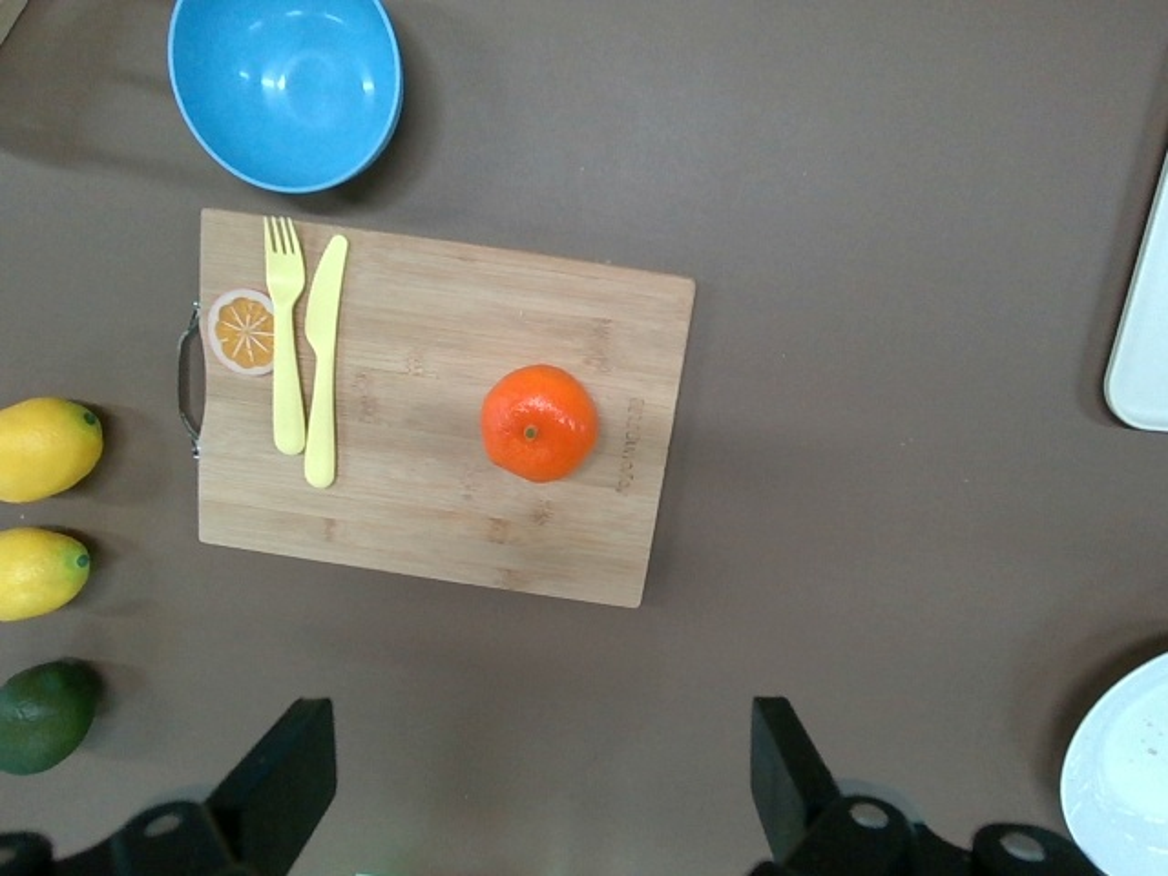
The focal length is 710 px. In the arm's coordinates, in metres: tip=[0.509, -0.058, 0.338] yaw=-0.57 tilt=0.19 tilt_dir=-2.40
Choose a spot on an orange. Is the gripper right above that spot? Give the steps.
Orange: pixel (541, 424)
Where the gripper would land: (595, 419)
Error right in the image ≈ -0.031 m
Error up in the image ≈ 0.003 m
Image right, in the arm's axes = (cos(yaw), sin(yaw)) = (cos(-0.57), sin(-0.57)) = (0.842, -0.540)
Image up, in the arm's axes = (-sin(yaw), cos(yaw)) = (0.540, 0.842)
Move = error right * image right + error up * image up = -0.031 * (0.842, -0.540) + 0.003 * (0.540, 0.842) = (-0.024, 0.019) m
Target = tip + move = (0.509, -0.058) + (-0.024, 0.019) = (0.485, -0.039) m
Distance to move = sqrt((-0.024)^2 + 0.019^2) = 0.031 m
Lined up (within 0.02 m)? 0.031 >= 0.02, so no
